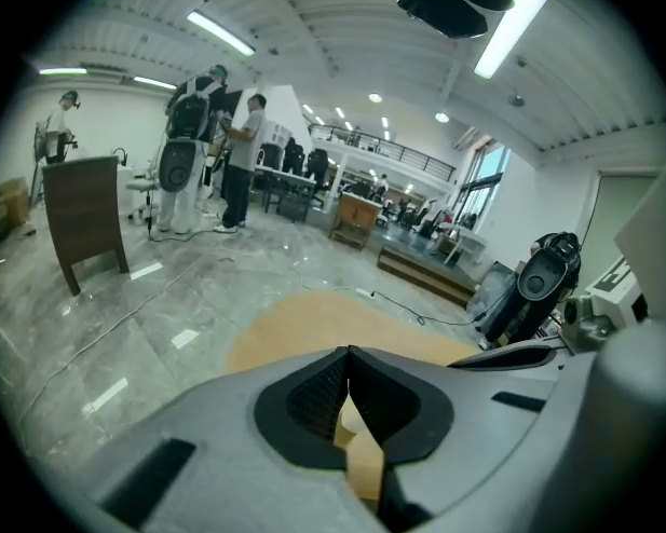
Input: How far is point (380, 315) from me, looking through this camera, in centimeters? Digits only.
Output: 50
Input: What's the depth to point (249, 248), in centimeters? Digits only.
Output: 149
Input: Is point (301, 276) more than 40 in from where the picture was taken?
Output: Yes
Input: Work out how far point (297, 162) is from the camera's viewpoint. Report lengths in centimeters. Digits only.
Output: 306
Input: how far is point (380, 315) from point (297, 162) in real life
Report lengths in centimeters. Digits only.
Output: 358
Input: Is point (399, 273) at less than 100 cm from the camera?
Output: No
